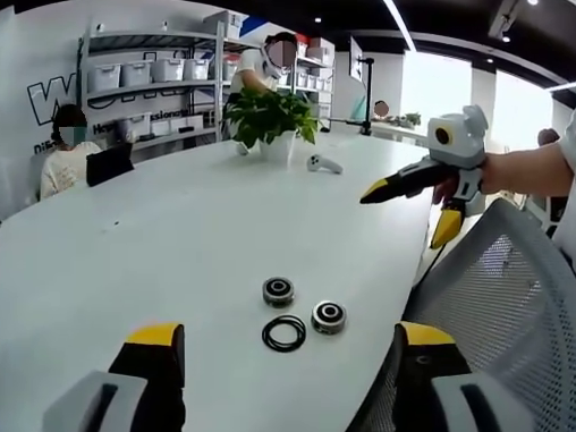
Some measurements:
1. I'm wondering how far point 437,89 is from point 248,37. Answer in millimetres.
3859 millimetres
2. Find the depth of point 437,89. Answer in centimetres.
384 centimetres
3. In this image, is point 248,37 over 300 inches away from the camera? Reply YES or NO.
NO
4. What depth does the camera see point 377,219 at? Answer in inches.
20 inches
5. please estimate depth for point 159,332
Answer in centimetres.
9 centimetres
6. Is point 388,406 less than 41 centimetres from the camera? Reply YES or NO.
YES
